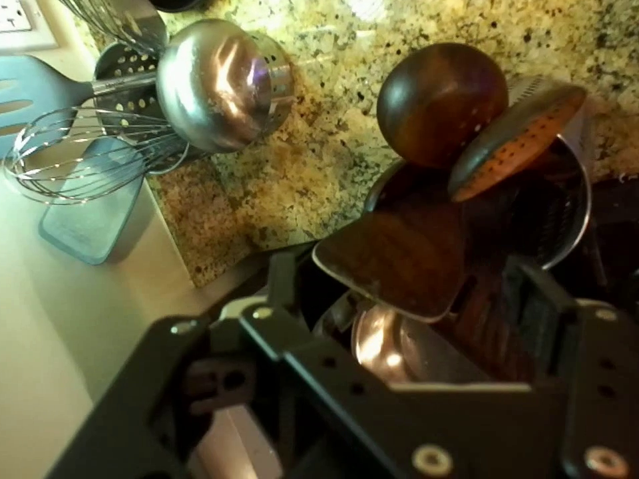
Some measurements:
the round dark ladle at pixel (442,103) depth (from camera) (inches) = 10.6
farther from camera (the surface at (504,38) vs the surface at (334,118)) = surface at (334,118)
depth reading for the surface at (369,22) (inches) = 19.3
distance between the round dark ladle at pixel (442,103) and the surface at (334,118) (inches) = 11.4
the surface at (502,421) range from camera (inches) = 3.4
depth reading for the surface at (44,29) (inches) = 20.2
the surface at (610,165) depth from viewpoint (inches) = 17.5
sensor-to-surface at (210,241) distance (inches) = 25.0
